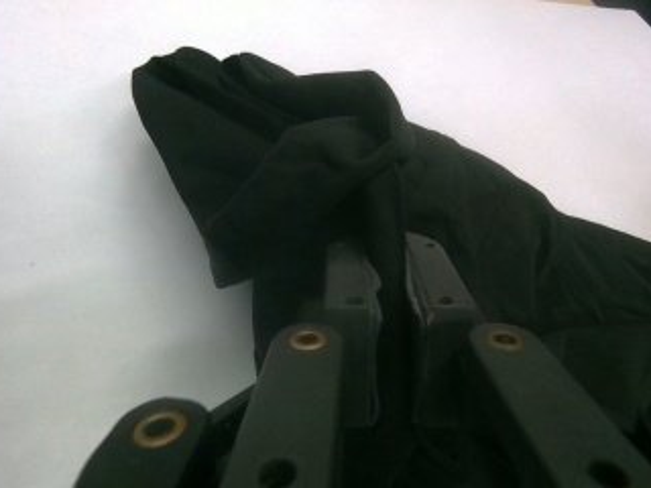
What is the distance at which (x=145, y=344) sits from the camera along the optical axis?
0.458 feet

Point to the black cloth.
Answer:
(540, 232)

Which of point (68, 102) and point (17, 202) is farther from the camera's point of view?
point (68, 102)

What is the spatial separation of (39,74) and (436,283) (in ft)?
0.596

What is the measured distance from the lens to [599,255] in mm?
229

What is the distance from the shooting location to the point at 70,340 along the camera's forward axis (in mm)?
133

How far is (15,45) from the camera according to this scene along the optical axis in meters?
0.182

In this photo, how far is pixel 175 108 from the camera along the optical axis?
166 mm

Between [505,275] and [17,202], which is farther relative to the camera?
[505,275]

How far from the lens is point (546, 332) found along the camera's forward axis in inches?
7.75

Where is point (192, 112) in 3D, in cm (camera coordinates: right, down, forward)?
(-4.9, -4.9, 16.5)

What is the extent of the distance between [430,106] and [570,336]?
0.145 metres

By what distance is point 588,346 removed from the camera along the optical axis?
0.199 metres

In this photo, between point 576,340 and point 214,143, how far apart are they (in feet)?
0.590

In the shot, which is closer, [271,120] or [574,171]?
[271,120]

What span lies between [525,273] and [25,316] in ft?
0.644

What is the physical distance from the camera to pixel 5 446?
116mm

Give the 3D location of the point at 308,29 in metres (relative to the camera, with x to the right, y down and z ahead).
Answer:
(-0.010, -0.124, 0.255)
